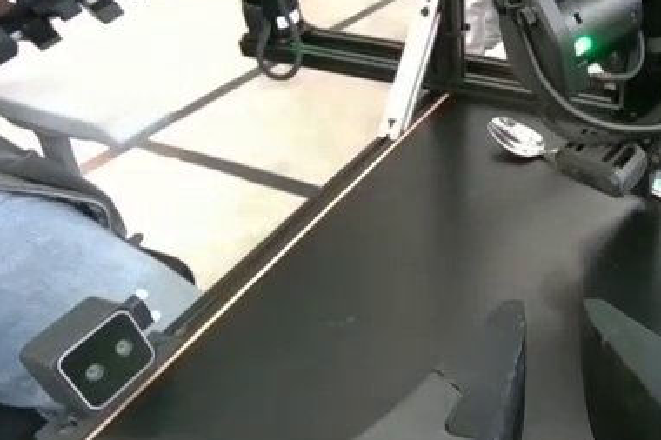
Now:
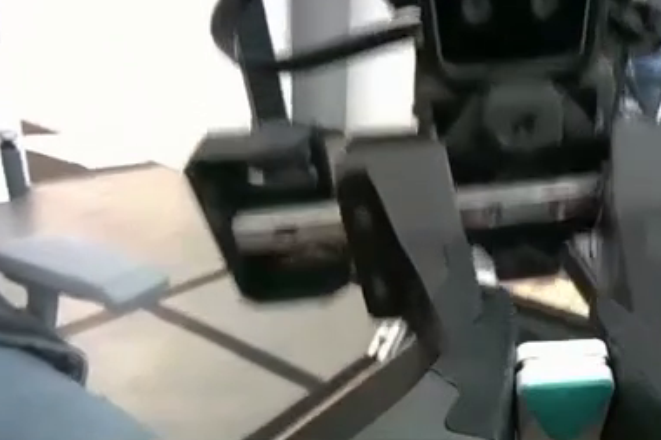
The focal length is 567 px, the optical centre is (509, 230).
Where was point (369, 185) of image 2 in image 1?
moved
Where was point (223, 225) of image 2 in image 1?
moved
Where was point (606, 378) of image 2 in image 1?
moved
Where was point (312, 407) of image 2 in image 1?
[344, 199]
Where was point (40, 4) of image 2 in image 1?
out of view
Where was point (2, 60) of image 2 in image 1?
out of view
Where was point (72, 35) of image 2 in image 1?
out of view
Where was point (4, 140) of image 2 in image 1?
out of view
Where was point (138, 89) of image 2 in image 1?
out of view
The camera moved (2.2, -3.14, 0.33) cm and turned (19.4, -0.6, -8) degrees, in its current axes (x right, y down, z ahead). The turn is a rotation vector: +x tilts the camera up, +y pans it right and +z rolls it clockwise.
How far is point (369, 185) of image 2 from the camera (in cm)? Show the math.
In image 1: it moved, so can't triangulate
Depth ≈ 14.3 cm
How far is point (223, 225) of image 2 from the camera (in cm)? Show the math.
In image 1: it moved, so can't triangulate
Depth ≈ 16.2 cm
